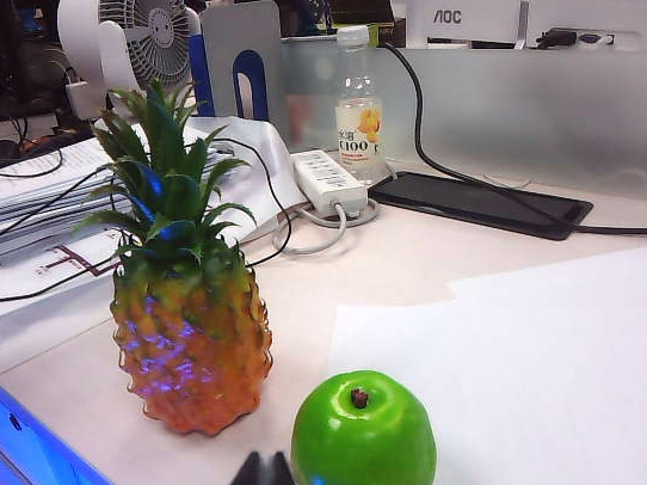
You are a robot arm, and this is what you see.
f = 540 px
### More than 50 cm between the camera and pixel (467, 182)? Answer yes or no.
yes

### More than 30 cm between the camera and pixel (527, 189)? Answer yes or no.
yes

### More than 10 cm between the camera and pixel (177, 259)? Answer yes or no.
yes

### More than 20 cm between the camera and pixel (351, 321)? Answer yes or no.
yes

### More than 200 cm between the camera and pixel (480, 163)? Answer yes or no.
no

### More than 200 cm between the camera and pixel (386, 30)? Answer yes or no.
no

